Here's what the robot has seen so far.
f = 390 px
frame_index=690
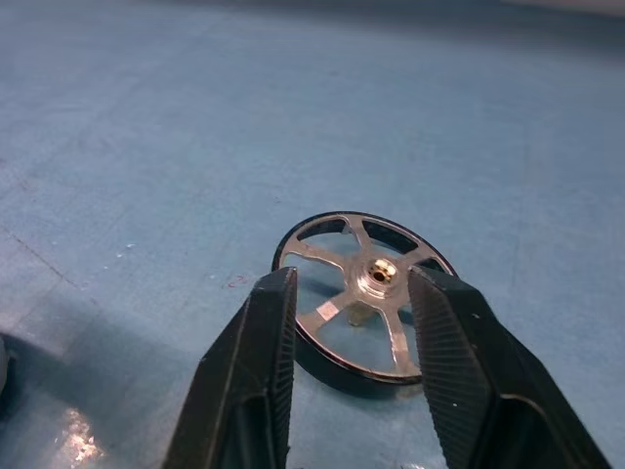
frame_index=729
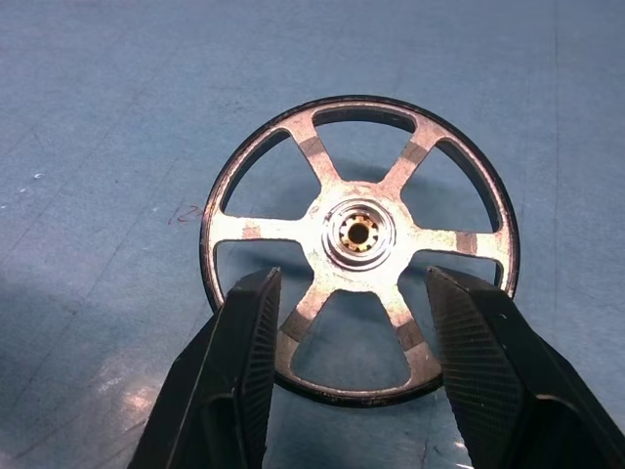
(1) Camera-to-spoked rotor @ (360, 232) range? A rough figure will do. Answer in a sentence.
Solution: Seen from the camera, the spoked rotor @ (360, 232) lies at a depth of 10 cm.
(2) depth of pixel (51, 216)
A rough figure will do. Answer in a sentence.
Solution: As far as I can tell, pixel (51, 216) is 16 cm from the camera.
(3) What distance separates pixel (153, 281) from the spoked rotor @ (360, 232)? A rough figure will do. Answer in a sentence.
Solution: As the crow flies, pixel (153, 281) to the spoked rotor @ (360, 232) is 8 cm.
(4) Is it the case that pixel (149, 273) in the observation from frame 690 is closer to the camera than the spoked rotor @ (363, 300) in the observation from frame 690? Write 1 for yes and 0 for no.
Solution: 0
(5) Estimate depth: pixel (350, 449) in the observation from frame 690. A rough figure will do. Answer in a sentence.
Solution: The camera is separated from pixel (350, 449) in the observation from frame 690 by 14 cm.
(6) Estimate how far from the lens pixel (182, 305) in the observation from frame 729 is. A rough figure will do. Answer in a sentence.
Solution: In camera coordinates, pixel (182, 305) in the observation from frame 729 has a depth of 13 cm.
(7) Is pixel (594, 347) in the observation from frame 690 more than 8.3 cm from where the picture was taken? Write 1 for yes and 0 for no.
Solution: 1
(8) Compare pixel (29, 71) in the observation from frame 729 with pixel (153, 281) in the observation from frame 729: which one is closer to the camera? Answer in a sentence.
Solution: Out of pixel (29, 71) in the observation from frame 729 and pixel (153, 281) in the observation from frame 729, closest to the camera is pixel (153, 281) in the observation from frame 729.
